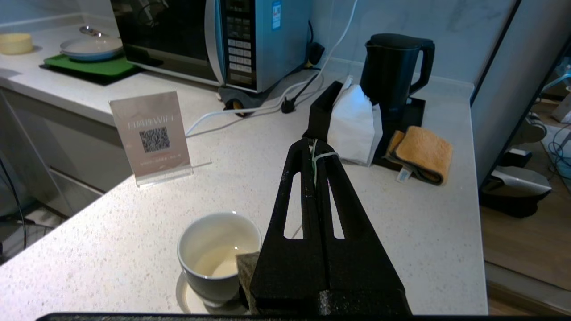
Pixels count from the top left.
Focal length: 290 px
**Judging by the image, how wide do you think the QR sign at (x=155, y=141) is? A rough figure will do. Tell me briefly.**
Maybe 43 millimeters.

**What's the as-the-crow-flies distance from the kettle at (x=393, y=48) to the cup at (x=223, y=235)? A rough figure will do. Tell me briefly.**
Approximately 542 millimeters.

